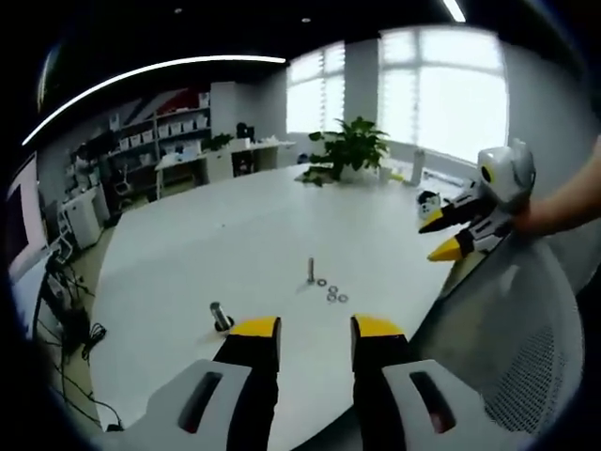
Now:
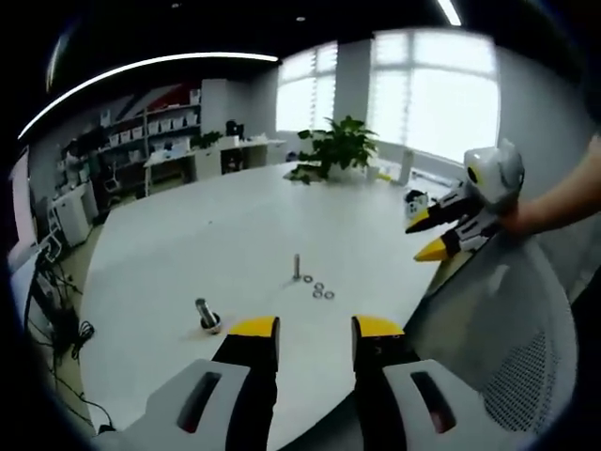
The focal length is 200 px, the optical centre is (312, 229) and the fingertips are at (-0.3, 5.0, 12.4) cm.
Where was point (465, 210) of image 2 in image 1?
[478, 211]
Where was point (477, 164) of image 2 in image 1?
[491, 163]
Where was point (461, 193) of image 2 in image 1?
[474, 193]
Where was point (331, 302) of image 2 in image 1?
[345, 305]
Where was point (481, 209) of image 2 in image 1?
[494, 209]
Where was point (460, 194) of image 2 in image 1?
[473, 195]
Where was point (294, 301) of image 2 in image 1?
[308, 304]
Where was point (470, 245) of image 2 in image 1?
[483, 245]
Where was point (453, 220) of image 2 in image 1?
[465, 221]
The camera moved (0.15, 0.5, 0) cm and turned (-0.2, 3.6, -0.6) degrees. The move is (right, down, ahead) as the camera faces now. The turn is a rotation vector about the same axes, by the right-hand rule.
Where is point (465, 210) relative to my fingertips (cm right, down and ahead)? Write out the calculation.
Same point in image 1: (478, 211)
Lens distortion: too large to triangulate
Estimated depth ≈ 22.6 cm
Right of the camera ≈ 22.1 cm
Down from the camera ≈ -2.8 cm
From the fingertips = (right, down, depth) − fingertips = (22.1, -2.8, 22.6) − (-0.3, 5.0, 12.4) = (22.4, -7.8, 10.2) cm
If I closed now, would that point be between the fingertips? no
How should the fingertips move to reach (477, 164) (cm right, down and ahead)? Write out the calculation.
Same point in image 1: (491, 163)
Lens distortion: too large to triangulate
Estimated depth ≈ 16.0 cm
Right of the camera ≈ 18.8 cm
Down from the camera ≈ -7.4 cm
From the fingertips = (right, down, depth) − fingertips = (18.8, -7.4, 16.0) − (-0.3, 5.0, 12.4) = (19.1, -12.4, 3.6) cm
If I closed now, would that point be between the fingertips? no
